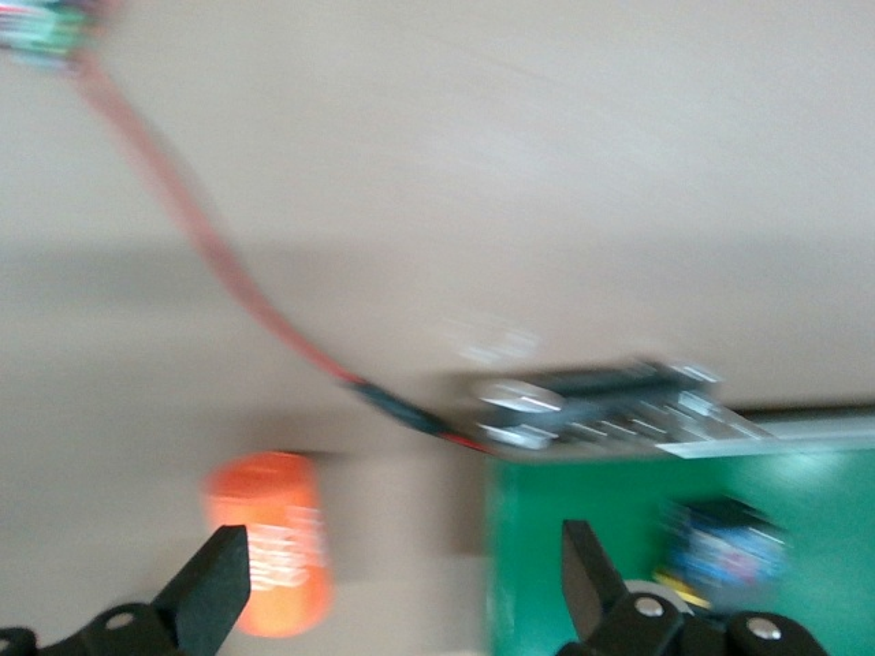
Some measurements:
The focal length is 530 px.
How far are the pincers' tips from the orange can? 116 millimetres
